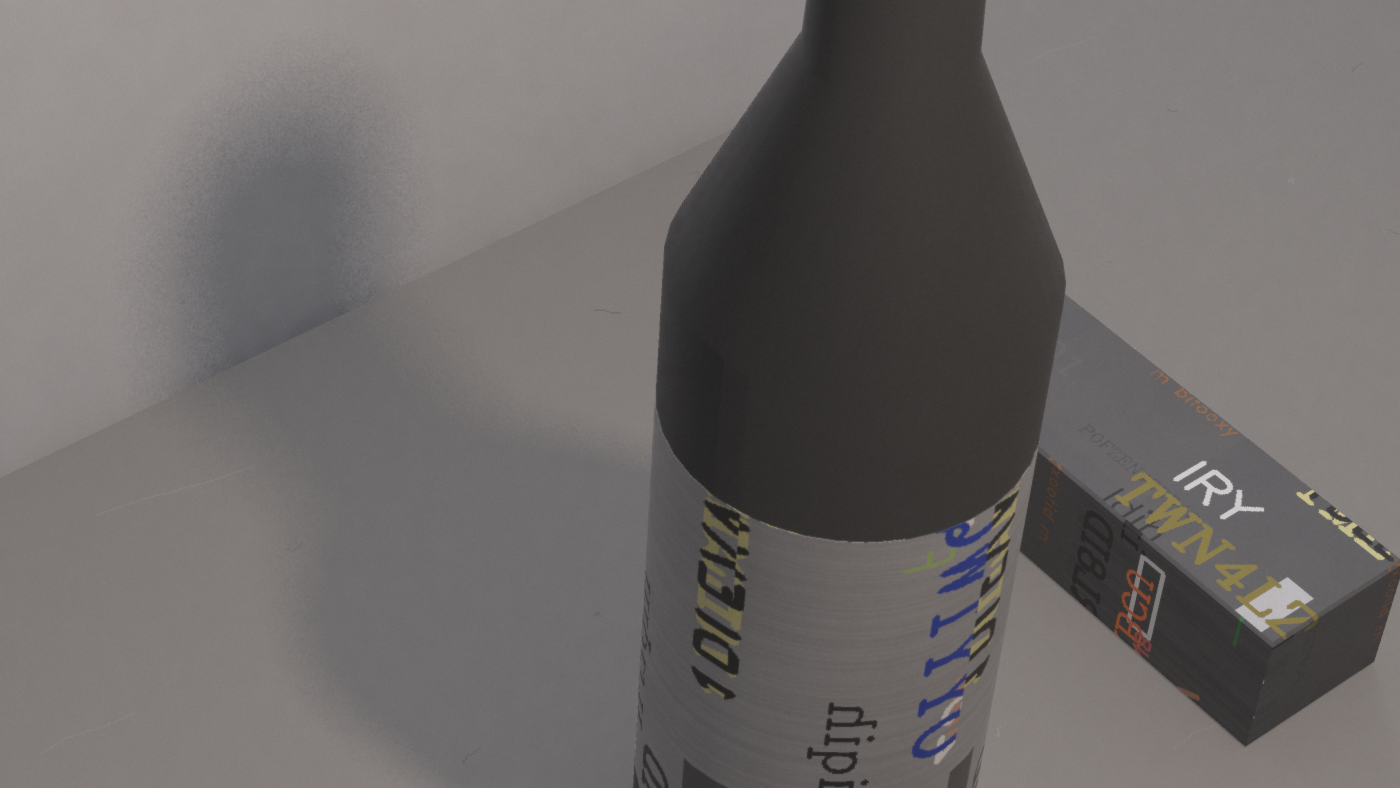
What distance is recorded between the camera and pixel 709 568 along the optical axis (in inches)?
23.26

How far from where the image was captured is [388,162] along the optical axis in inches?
31.74

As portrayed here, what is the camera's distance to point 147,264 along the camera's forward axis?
0.769m

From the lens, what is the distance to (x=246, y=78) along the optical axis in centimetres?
75.4

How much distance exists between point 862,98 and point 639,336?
308 millimetres

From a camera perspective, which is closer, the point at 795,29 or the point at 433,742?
the point at 433,742

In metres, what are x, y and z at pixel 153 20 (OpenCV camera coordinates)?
(-0.130, -0.089, 0.722)

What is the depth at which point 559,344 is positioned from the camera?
0.826 m

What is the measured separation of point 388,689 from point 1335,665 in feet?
0.755

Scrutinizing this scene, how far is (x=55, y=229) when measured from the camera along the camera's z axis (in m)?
0.741

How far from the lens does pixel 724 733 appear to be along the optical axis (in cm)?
61.8

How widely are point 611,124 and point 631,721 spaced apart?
0.658 feet

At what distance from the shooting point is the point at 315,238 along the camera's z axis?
0.805m

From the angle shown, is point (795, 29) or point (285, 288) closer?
point (285, 288)

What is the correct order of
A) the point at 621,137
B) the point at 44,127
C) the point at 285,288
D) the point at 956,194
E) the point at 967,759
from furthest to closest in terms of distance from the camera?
1. the point at 621,137
2. the point at 285,288
3. the point at 44,127
4. the point at 967,759
5. the point at 956,194

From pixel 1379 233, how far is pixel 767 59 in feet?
0.604

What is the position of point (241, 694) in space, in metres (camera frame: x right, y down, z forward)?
(-0.110, 0.072, 0.731)

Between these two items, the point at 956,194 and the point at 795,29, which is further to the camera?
the point at 795,29

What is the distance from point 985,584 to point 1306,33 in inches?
15.84

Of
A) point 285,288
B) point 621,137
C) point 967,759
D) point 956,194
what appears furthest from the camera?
point 621,137

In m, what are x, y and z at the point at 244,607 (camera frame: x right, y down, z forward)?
(-0.112, 0.053, 0.751)

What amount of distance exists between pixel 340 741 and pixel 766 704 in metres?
0.153

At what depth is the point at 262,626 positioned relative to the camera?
747 millimetres
